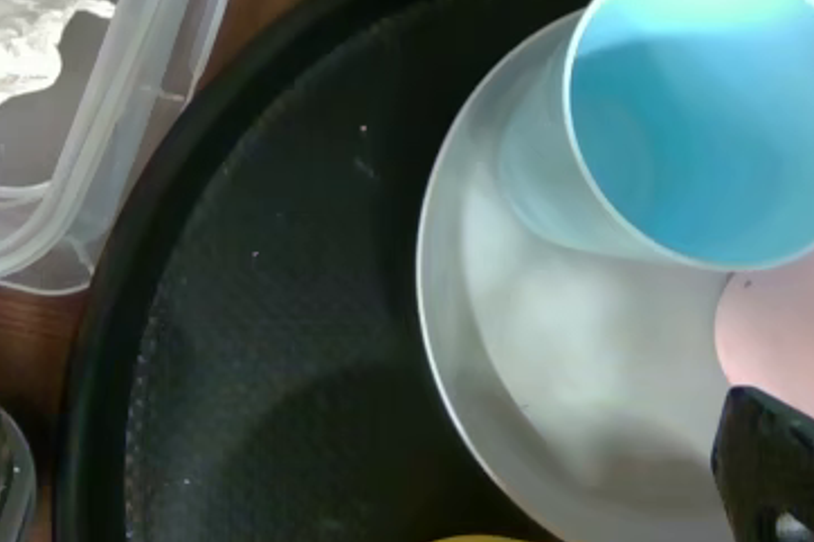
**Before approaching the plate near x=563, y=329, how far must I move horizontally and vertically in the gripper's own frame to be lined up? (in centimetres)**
You'd move 6.6 cm to the right and 8.3 cm down.

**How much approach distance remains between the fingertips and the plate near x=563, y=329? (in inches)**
5.0 in or so.

